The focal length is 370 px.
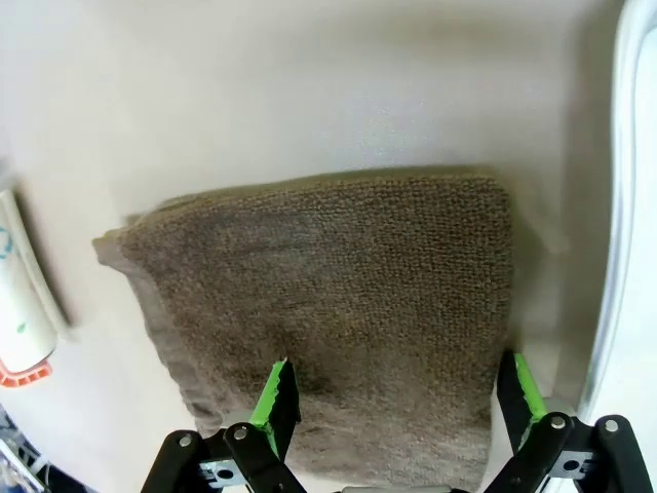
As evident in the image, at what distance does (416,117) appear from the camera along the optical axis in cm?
10.6

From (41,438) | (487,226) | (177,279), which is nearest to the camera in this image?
(487,226)

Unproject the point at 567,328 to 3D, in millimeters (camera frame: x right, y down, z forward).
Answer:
(91, 26, 118)

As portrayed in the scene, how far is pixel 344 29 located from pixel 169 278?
0.370 ft

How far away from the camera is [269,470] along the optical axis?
76 millimetres

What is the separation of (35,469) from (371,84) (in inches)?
90.63

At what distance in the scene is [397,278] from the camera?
122mm

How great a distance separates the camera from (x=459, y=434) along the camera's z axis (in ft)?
0.44

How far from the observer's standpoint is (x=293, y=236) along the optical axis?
0.415ft

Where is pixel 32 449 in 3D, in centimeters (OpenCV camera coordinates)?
(-161.3, 106.2, 141.9)

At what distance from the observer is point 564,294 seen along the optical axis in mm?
113

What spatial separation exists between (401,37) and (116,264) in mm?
143

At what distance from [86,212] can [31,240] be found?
77mm

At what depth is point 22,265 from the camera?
17.5 centimetres

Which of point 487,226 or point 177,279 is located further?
point 177,279

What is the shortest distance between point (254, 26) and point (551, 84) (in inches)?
3.80

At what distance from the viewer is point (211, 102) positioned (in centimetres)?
12.2

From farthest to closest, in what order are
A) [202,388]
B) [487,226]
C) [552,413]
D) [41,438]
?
[41,438] → [202,388] → [487,226] → [552,413]

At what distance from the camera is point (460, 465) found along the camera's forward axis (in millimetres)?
141

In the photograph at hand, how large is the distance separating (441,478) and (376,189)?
134 mm

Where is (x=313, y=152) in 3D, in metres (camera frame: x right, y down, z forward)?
(-0.003, -0.035, 0.120)

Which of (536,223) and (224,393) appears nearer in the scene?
(536,223)

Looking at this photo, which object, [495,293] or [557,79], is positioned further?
[495,293]
